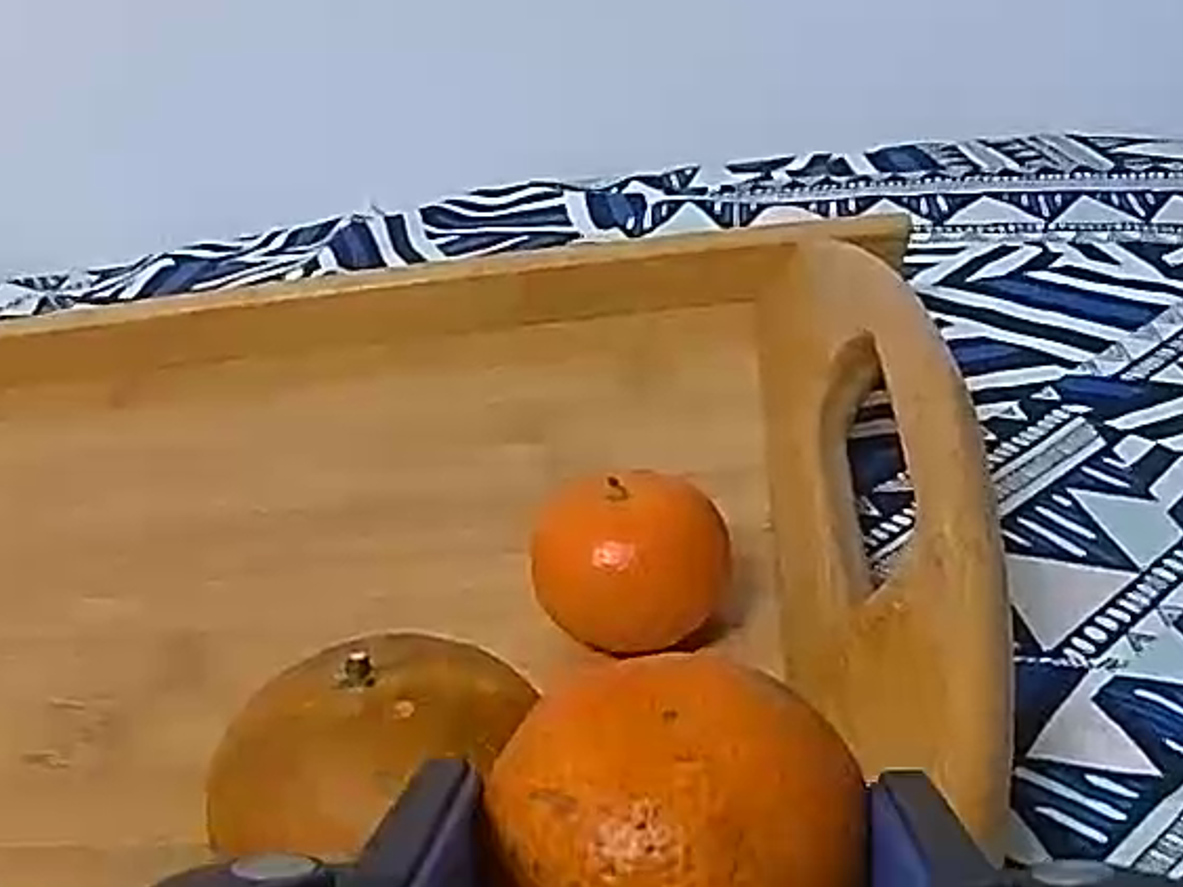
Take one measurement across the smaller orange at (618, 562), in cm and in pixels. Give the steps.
Real size ≈ 3.5 cm
Edges: (530, 562), (730, 562)
Size in pixels = 730 - 530 = 200 px
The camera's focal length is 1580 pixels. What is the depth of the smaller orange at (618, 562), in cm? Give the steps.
Depth = focal length * real size / size in pixels = 1580 * 3.5 / 200 = 27.6 cm
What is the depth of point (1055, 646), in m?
0.284
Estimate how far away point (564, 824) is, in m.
0.127
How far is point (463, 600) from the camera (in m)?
0.299
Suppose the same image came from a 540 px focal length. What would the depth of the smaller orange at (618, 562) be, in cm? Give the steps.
Depth = focal length * real size / size in pixels = 540 * 3.5 / 200 = 9.4 cm
